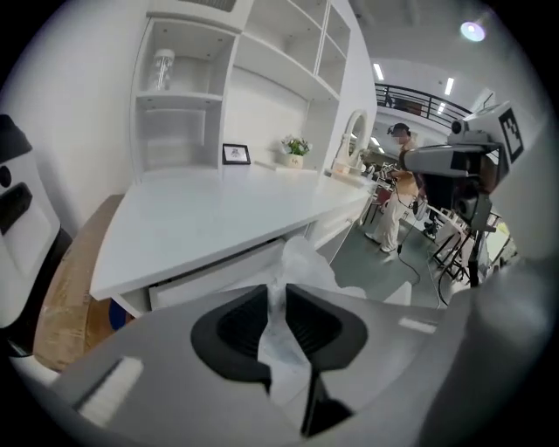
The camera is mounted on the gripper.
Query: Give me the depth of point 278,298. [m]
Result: 0.10 m.
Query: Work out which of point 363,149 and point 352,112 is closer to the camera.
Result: Point 352,112.
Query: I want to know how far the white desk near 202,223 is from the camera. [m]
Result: 0.19 m.
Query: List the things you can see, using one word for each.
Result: Desk, shelves, drawer, plant, frame, jar, person, robot, gripper, cardboard, lights, railing
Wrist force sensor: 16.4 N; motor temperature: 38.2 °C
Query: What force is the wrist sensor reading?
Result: 16.4 N
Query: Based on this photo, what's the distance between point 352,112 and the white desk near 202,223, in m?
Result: 1.88 m.
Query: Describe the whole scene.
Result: A white desk with built-in shelves stands against a pale wall, holding a small framed picture, a potted plant and a clear container. A dark two-fingered gripper is at the bottom of the view, near some whitish, crumpled-looking material. On the right there is part of a robot arm, and beyond it a person in a cap stands in a large room with ceiling lights and a railing.
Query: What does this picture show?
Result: A robot gripper is in front of a white desk with shelves, with a person standing in the background of a large indoor space.
